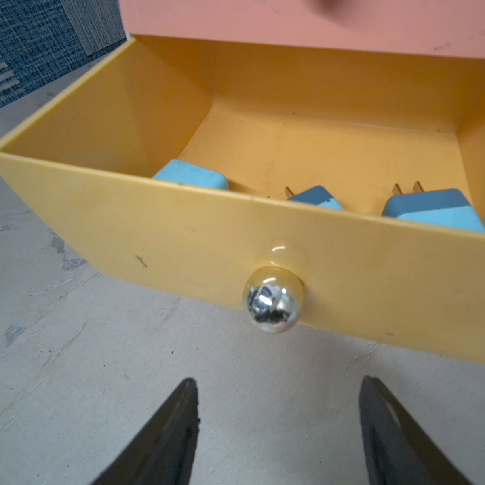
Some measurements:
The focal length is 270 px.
1. How far is the pulled-out yellow drawer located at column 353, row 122 laterally from where the fingertips are?
Right 0.052 m.
2. how far ahead along the gripper direction is the pulled-out yellow drawer
0.154 m.
